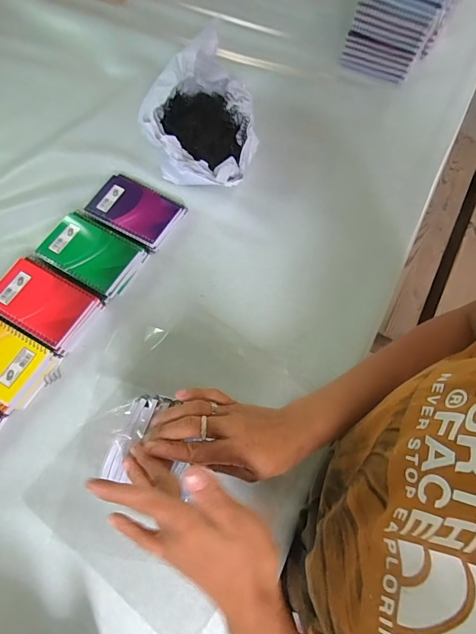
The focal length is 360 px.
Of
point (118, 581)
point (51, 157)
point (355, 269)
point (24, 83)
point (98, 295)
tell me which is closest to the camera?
point (118, 581)

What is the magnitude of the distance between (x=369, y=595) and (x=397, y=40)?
0.813 meters

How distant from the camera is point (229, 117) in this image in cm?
57.0

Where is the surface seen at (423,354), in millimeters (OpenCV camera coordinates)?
(176, 38, 344)

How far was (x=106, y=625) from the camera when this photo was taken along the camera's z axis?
361mm

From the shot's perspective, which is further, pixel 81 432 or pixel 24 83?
pixel 24 83

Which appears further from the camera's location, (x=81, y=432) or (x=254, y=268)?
(x=254, y=268)

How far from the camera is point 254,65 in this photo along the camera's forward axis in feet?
2.381

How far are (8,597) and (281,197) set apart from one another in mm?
641

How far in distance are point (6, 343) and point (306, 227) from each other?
46.5cm

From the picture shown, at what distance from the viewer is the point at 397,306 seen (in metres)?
1.231

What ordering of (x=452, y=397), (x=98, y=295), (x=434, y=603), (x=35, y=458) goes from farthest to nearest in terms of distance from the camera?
1. (x=98, y=295)
2. (x=35, y=458)
3. (x=452, y=397)
4. (x=434, y=603)

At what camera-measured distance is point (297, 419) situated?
0.340m

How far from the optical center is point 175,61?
0.548m

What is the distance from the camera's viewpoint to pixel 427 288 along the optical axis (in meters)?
1.255

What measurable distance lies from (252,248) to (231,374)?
204 mm

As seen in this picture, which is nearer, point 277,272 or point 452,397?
point 452,397

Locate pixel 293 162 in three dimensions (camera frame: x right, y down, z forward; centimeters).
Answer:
(9.7, -26.8, 64.9)

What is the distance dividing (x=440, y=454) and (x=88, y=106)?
759 millimetres

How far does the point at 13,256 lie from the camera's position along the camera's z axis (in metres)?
0.552

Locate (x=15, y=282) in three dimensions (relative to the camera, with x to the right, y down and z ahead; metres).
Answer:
(-0.305, -0.045, 0.489)

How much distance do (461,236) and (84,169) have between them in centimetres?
129.7

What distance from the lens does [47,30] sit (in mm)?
757
